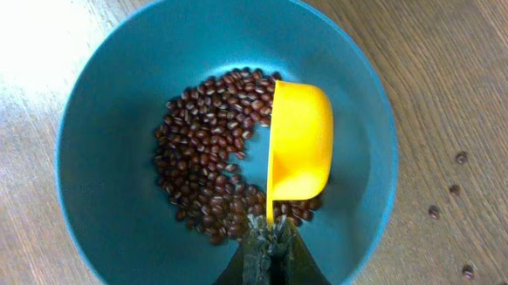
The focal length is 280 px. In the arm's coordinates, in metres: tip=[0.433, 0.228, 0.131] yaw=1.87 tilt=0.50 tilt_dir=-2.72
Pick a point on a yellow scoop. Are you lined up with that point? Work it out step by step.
Yellow scoop: pixel (301, 133)
Going straight down, the gripper lands at: (289, 181)
Offset right in the image: about 0.009 m
Offset up in the image: about 0.034 m
Image right, in the arm's axes = (cos(yaw), sin(yaw)) = (cos(1.87), sin(1.87)) = (-0.295, 0.956)
Image up, in the arm's axes = (-sin(yaw), cos(yaw)) = (-0.956, -0.295)
Move = offset right * image right + offset up * image up = 0.009 * (-0.295, 0.956) + 0.034 * (-0.956, -0.295) = (-0.035, -0.001) m
Goal = tip + move = (0.433, 0.228) + (-0.035, -0.001) = (0.398, 0.227) m
Length of the move = sqrt((-0.035)^2 + (-0.001)^2) = 0.035 m
Lined up (within 0.02 m)? 0.035 >= 0.02, so no
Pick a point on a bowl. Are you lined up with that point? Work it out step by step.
Bowl: pixel (212, 29)
Going straight down, the gripper lands at: (289, 181)
Offset right in the image: about -0.043 m
Offset up in the image: about 0.098 m
Image right, in the arm's axes = (cos(yaw), sin(yaw)) = (cos(1.87), sin(1.87)) = (-0.295, 0.956)
Image up, in the arm's axes = (-sin(yaw), cos(yaw)) = (-0.956, -0.295)
Move = offset right * image right + offset up * image up = -0.043 * (-0.295, 0.956) + 0.098 * (-0.956, -0.295) = (-0.081, -0.070) m
Goal = tip + move = (0.433, 0.228) + (-0.081, -0.070) = (0.352, 0.158) m
Length of the move = sqrt((-0.081)^2 + (-0.070)^2) = 0.107 m
Lined up (within 0.02 m)? 0.107 >= 0.02, so no
